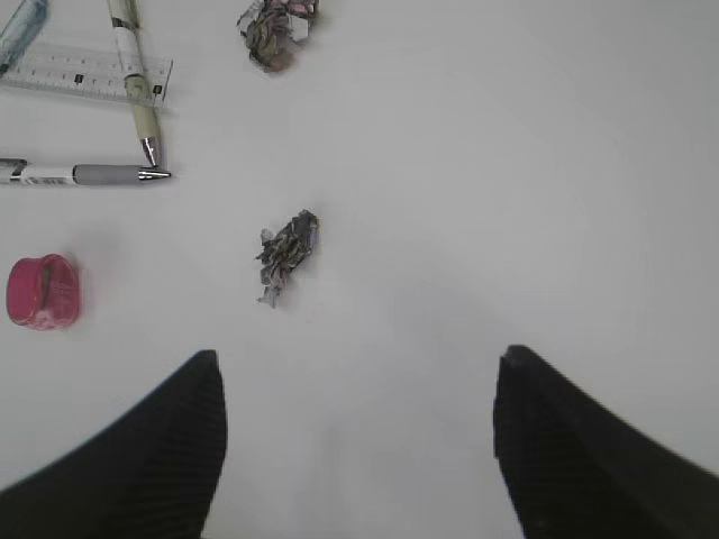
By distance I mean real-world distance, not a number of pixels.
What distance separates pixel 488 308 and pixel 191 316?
16.5 centimetres

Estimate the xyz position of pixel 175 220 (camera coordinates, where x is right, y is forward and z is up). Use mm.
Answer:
(-108, 322, 16)

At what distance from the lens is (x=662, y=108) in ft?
0.968

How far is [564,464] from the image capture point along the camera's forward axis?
0.085 meters

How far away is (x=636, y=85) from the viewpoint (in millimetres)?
299

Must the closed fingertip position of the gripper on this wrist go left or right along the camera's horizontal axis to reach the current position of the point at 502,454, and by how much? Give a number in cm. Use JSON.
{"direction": "right", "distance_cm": 3.0}

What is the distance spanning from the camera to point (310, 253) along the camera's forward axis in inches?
11.99

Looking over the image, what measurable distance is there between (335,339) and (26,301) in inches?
6.33

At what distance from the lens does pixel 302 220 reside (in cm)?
30.2

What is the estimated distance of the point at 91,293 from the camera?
12.66 inches

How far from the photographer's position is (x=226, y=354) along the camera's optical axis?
12.09 inches

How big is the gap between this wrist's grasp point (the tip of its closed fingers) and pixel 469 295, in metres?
0.184

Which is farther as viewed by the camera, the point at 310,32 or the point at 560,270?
the point at 310,32

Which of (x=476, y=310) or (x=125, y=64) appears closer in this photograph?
(x=476, y=310)

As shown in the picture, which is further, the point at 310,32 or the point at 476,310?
the point at 310,32

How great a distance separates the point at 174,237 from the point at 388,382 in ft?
0.484

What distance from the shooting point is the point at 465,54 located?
31.4 cm

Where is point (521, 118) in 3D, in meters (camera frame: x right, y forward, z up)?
(0.088, 0.305, 0.071)

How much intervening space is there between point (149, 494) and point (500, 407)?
6.9 centimetres

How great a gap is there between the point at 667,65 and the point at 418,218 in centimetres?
15.6

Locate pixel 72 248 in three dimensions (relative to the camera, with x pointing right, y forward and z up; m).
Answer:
(-0.170, 0.327, 0.000)

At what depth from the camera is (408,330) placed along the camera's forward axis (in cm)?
29.7

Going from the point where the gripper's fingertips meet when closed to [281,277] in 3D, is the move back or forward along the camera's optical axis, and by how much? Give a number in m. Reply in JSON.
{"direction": "forward", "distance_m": 0.175}

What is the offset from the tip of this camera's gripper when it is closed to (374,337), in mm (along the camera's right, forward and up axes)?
(8, 177, -23)

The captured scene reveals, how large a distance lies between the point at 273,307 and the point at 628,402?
188 millimetres
